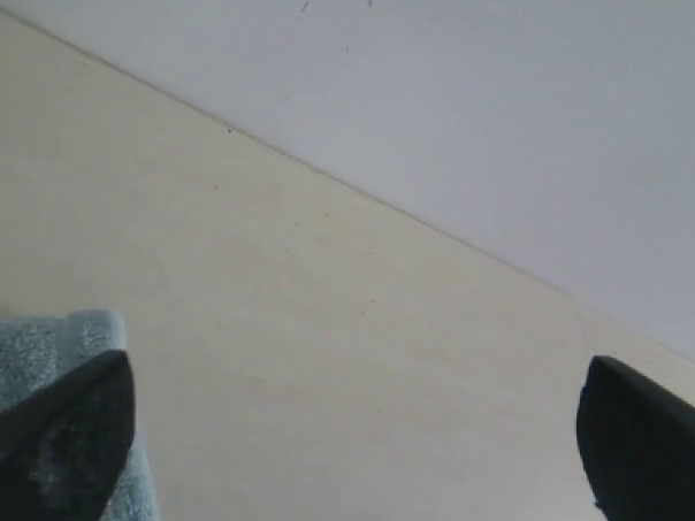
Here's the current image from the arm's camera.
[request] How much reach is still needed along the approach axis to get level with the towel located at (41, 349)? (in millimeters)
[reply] Approximately 95mm.
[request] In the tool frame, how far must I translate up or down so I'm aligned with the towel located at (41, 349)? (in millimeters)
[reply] Move the gripper 46mm down.
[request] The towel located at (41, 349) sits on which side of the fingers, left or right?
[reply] That's left.
